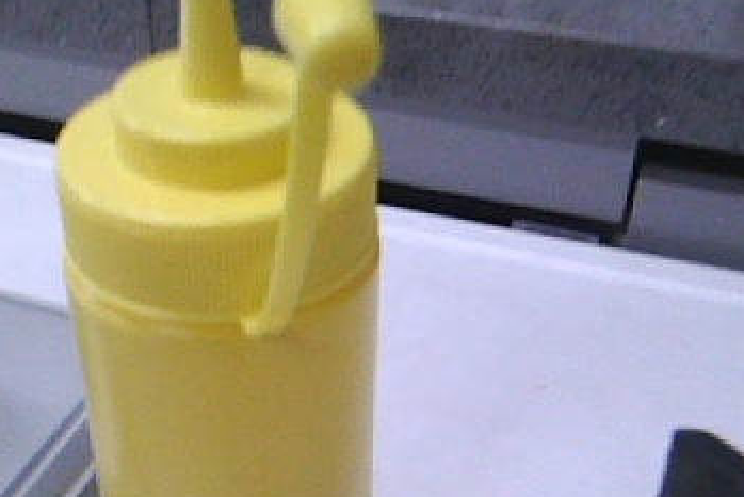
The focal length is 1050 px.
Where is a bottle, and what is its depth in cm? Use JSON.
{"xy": [220, 178], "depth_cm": 17.8}
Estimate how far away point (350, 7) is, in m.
0.107
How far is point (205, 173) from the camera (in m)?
0.177
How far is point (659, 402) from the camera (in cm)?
37.7
